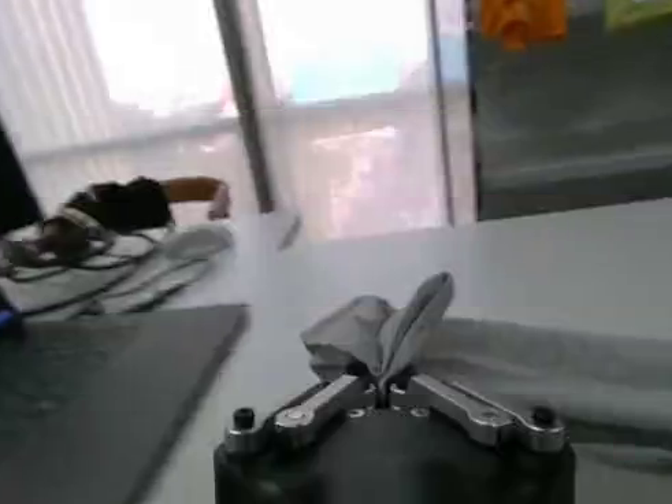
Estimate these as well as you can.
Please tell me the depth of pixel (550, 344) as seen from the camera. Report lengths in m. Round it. 0.29m
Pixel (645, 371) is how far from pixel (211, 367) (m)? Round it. 0.30m
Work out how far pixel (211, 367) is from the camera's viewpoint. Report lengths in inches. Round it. 14in
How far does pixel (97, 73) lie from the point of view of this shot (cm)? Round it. 179cm
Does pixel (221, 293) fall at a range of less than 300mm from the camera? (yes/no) no
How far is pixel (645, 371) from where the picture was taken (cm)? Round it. 27cm
